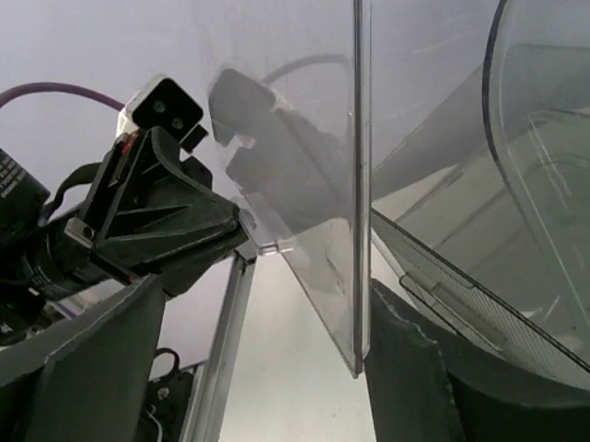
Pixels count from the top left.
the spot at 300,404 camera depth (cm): 48
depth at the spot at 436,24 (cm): 54
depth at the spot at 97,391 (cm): 10
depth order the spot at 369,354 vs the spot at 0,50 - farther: spot at 0,50
